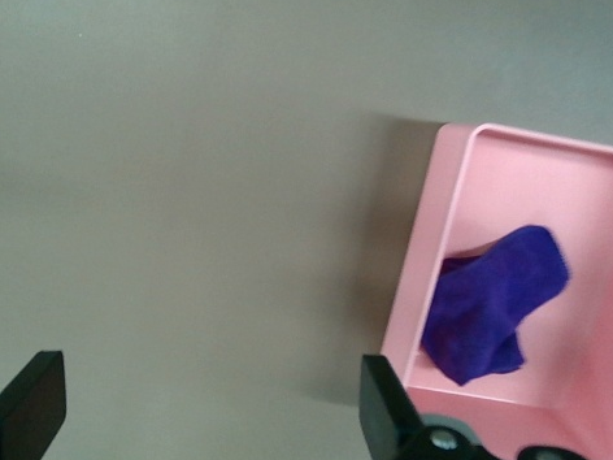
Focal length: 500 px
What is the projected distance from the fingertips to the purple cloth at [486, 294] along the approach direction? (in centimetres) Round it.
around 34 cm

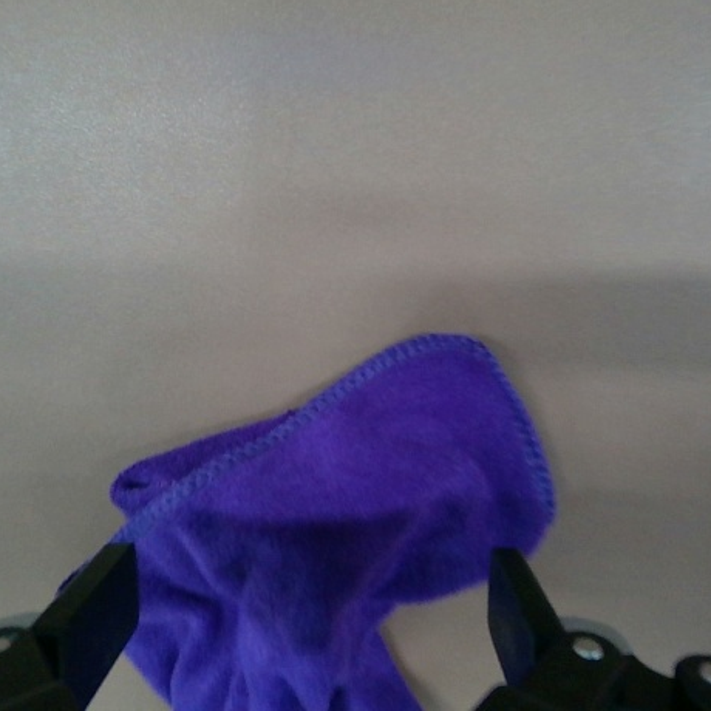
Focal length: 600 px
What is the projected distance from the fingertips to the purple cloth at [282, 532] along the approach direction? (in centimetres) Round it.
around 1 cm

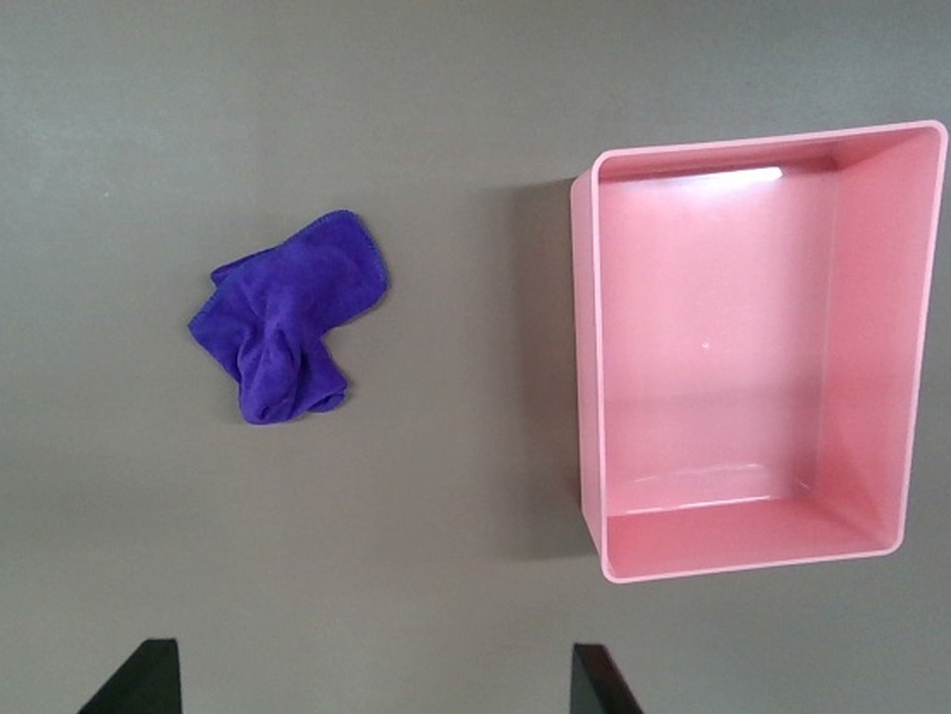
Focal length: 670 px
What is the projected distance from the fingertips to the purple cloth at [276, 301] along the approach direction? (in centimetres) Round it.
around 37 cm

